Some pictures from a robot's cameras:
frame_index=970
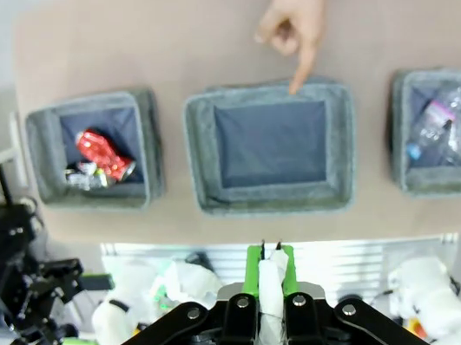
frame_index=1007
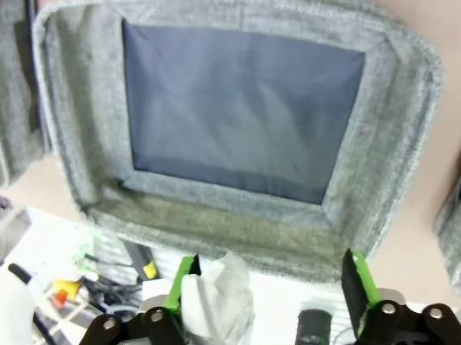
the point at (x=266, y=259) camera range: 0.284 meters
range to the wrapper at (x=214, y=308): 0.108 meters
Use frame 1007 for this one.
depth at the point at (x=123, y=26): 0.251 meters
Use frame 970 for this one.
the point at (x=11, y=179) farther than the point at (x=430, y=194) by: 1.279 meters
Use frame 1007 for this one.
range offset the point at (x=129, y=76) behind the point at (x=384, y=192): 0.064 meters
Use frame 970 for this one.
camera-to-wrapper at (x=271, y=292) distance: 0.115 meters
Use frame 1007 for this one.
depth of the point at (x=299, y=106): 0.260 meters
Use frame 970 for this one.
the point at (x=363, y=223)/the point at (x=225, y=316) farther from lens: the point at (x=363, y=223)
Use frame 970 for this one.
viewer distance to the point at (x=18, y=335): 0.260 meters
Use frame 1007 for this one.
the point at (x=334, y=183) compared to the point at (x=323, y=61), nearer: the point at (x=323, y=61)
